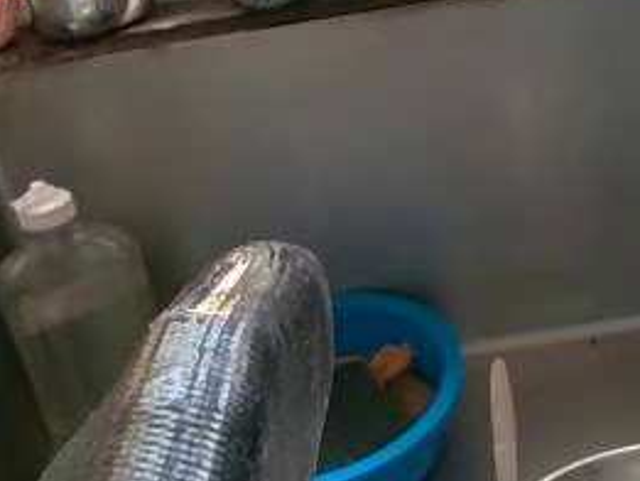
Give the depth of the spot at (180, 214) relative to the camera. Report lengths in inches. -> 22.8 in
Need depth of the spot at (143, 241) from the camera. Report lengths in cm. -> 58.7 cm
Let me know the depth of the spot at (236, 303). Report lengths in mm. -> 81 mm
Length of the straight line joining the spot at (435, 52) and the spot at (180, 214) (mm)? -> 177 mm
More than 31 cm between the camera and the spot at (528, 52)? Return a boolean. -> true
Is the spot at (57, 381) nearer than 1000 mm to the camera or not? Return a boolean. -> true
